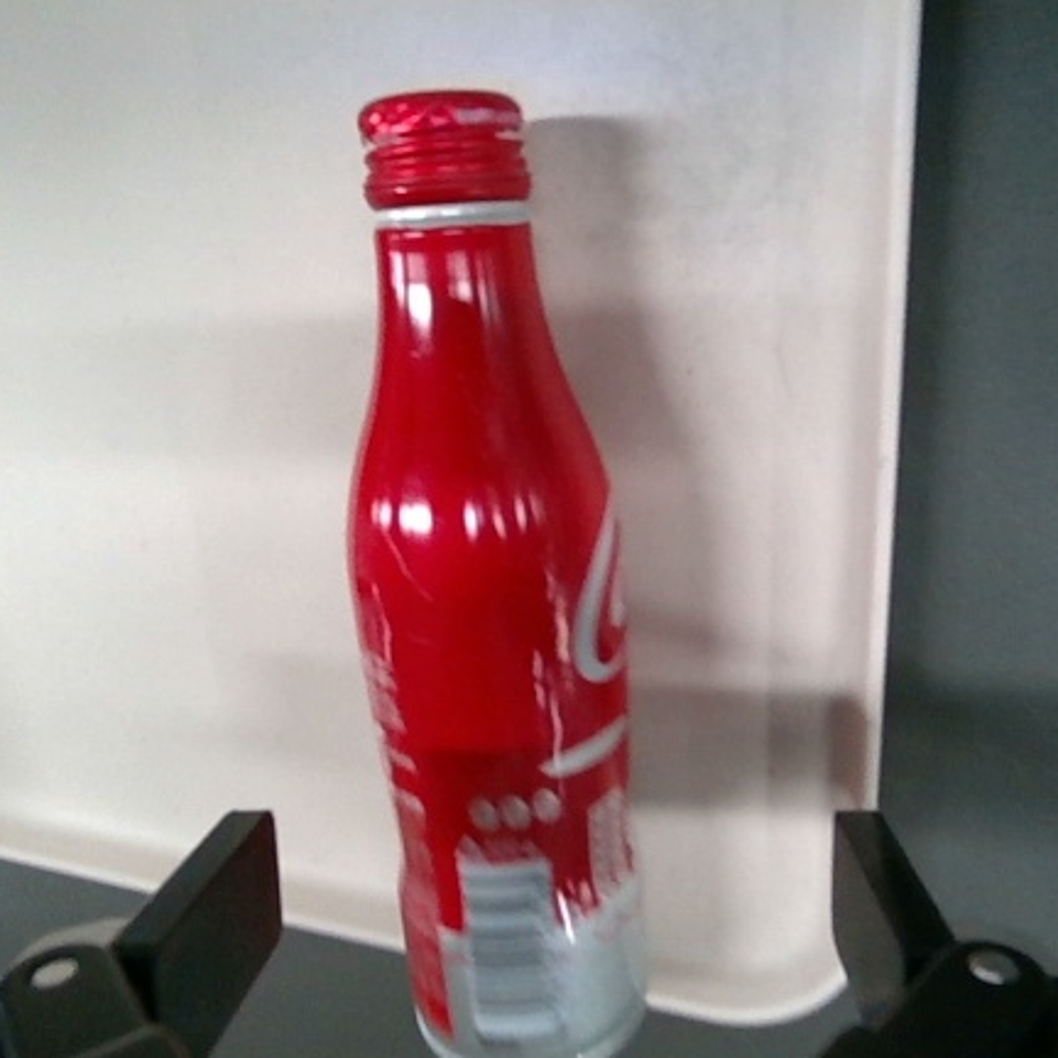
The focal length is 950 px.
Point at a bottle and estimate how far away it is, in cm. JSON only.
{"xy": [483, 650], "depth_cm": 16.3}
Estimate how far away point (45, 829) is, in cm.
29.3
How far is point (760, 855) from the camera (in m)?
0.22
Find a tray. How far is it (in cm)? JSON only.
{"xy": [104, 407], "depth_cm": 24.4}
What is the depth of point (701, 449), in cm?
20.1
